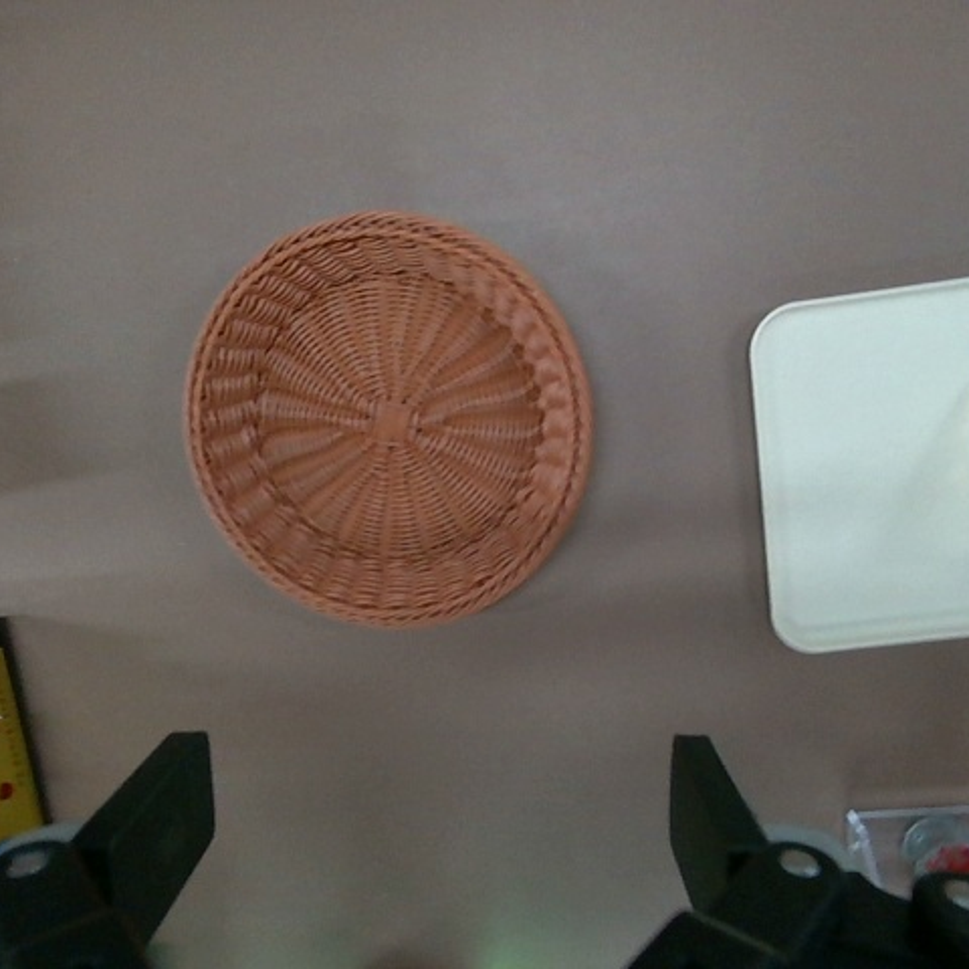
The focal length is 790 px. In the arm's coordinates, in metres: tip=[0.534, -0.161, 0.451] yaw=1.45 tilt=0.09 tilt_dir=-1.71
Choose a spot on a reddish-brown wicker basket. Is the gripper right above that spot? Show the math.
Reddish-brown wicker basket: at (390, 394)
Going straight down, the gripper lands at: (540, 472)
Offset right in the image ≈ -0.112 m
Offset up in the image ≈ 0.057 m
Image right, in the arm's axes = (cos(yaw), sin(yaw)) = (cos(1.45), sin(1.45)) = (0.121, 0.993)
Image up, in the arm's axes = (-sin(yaw), cos(yaw)) = (-0.993, 0.121)
Move = offset right * image right + offset up * image up = -0.112 * (0.121, 0.993) + 0.057 * (-0.993, 0.121) = (-0.070, -0.104) m
Target = tip + move = (0.534, -0.161) + (-0.070, -0.104) = (0.464, -0.265) m
Length of the move = sqrt((-0.070)^2 + (-0.104)^2) = 0.125 m
Lined up (within 0.02 m)? 0.125 >= 0.02, so no
